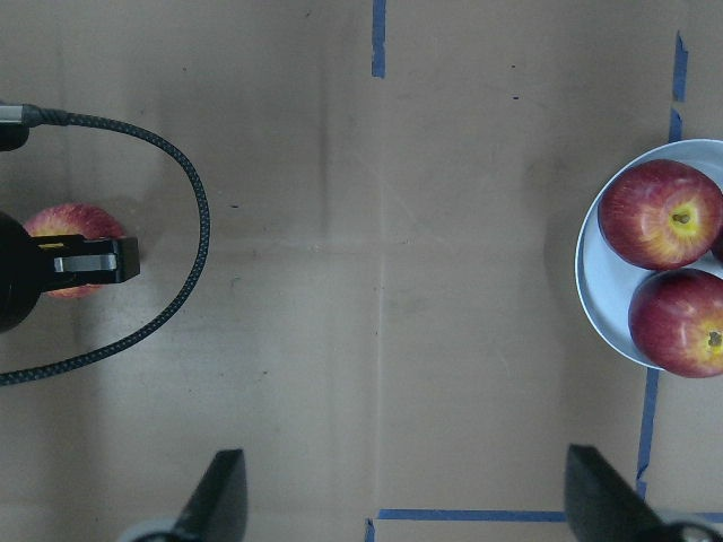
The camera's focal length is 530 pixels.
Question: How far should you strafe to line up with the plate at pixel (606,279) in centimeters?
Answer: Right by 18.1 centimeters

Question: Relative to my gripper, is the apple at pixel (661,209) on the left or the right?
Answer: Right

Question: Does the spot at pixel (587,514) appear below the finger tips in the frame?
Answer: Yes

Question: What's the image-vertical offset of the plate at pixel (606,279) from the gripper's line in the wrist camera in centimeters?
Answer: Up by 2.2 centimeters

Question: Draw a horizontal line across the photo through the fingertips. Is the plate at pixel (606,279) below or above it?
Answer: Above

